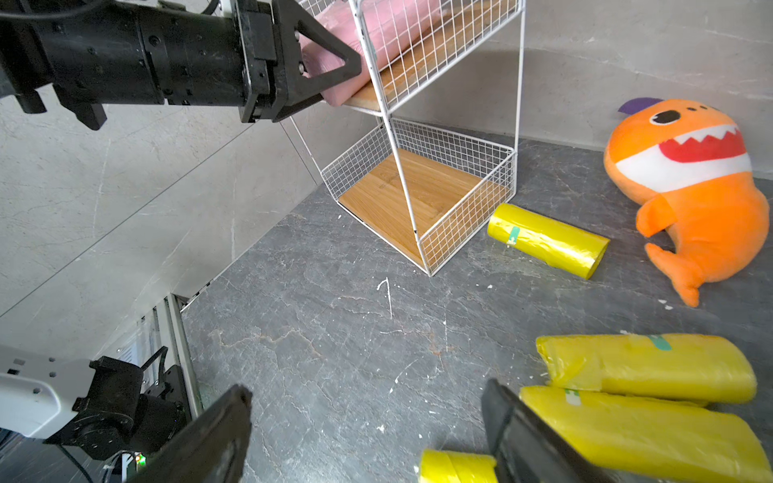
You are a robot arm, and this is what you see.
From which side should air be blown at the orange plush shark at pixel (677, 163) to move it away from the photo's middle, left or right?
left

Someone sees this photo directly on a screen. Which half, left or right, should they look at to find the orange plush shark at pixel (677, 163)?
right

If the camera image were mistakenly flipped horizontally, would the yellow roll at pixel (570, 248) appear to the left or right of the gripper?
left

